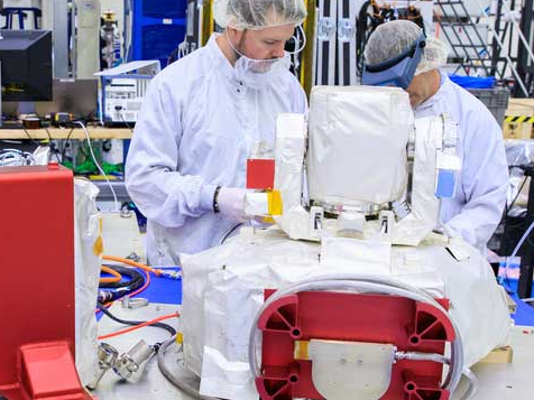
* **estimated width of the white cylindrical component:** 0.28 m
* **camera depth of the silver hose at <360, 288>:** 2.32 m
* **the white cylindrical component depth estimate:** 2.49 m
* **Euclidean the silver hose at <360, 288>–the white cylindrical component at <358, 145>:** 0.36 m
